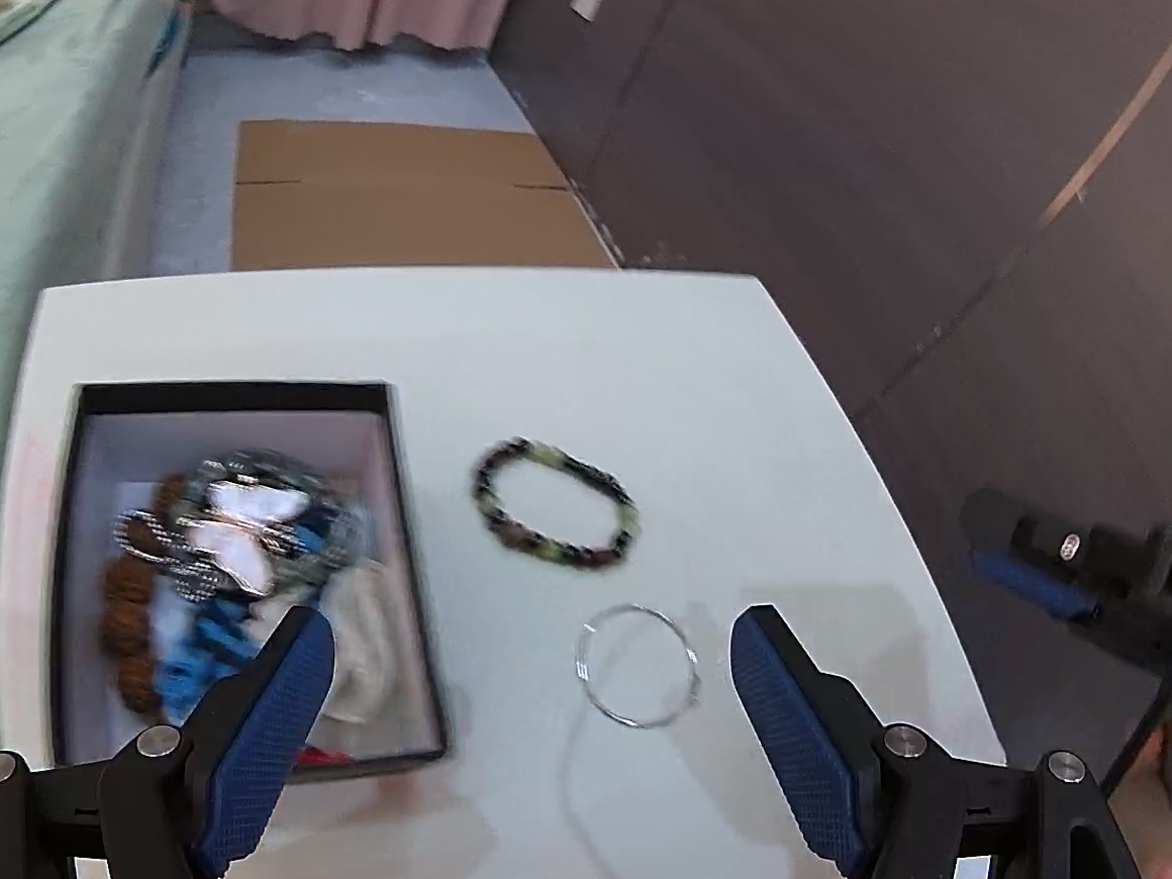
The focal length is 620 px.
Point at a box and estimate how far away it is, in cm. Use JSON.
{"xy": [132, 434], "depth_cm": 17.0}
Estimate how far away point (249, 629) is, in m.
0.16
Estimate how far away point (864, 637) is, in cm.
26.3
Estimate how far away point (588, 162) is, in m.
1.14
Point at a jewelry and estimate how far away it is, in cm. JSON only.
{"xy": [514, 535], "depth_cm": 23.5}
